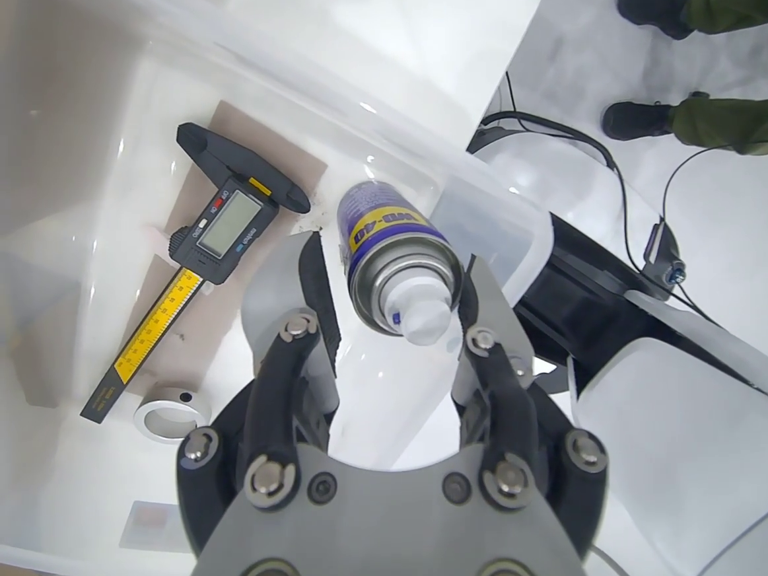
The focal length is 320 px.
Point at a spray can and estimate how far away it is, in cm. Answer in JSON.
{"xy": [403, 270], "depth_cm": 10.6}
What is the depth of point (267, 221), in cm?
17.3
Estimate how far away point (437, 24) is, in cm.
16.2
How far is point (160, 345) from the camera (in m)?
0.209
